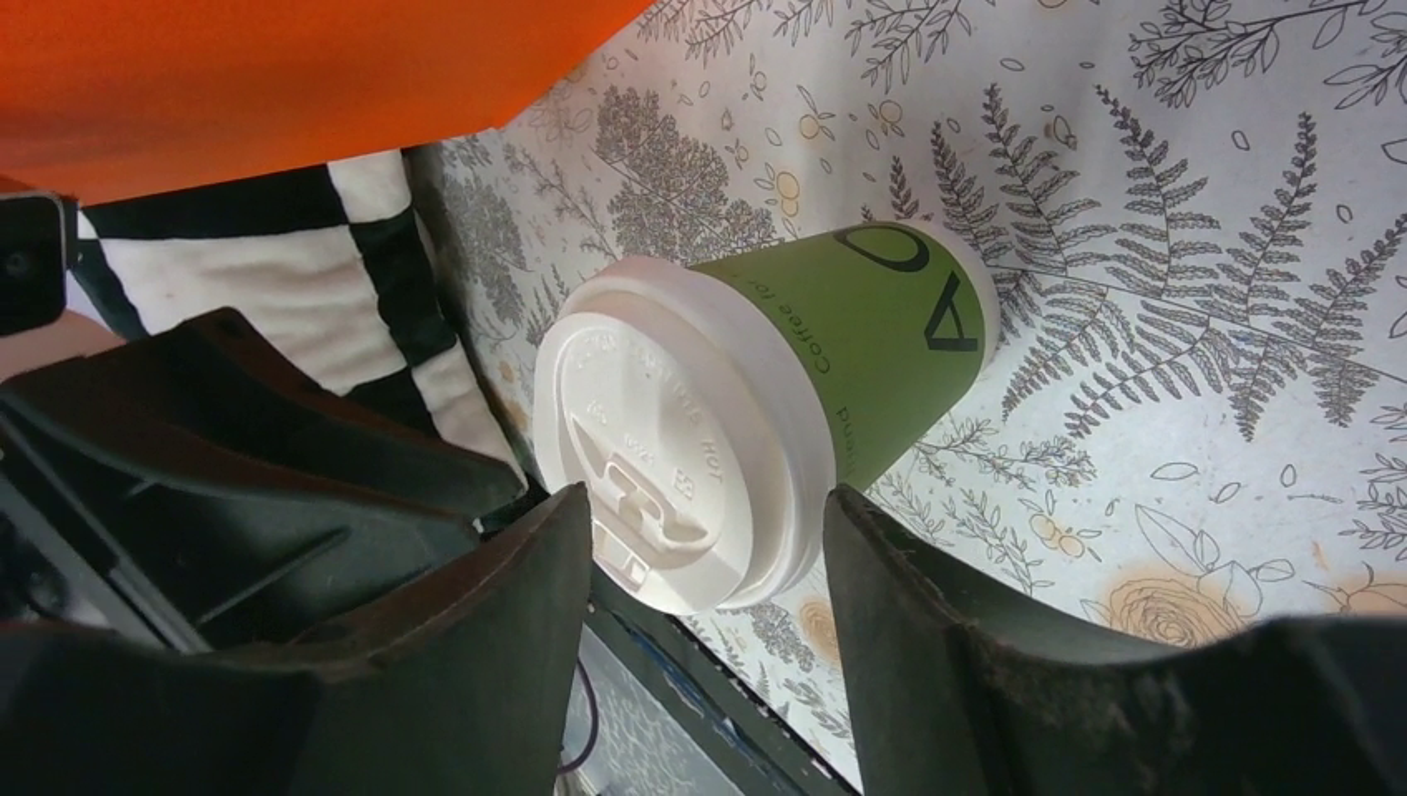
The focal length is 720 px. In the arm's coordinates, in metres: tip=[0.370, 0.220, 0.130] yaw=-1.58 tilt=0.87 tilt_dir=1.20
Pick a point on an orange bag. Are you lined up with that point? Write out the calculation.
Orange bag: at (168, 95)
Where the gripper would land if it went straight down: (903, 375)
Offset right in the picture ≈ -0.193 m
Offset up in the picture ≈ 0.058 m
Picture right, in the arm's axes = (cos(yaw), sin(yaw)) = (cos(-1.58), sin(-1.58)) = (-0.009, -1.000)
Picture up, in the arm's axes = (-sin(yaw), cos(yaw)) = (1.000, -0.009)
Move = offset right × picture right + offset up × picture up = -0.193 × (-0.009, -1.000) + 0.058 × (1.000, -0.009) = (0.060, 0.192) m
New position = tip + move = (0.370, 0.220) + (0.060, 0.192) = (0.430, 0.412) m
Length of the move = √(0.060² + 0.192²) = 0.201 m
Lined up (within 0.02 m)? 0.201 ≥ 0.02, so no
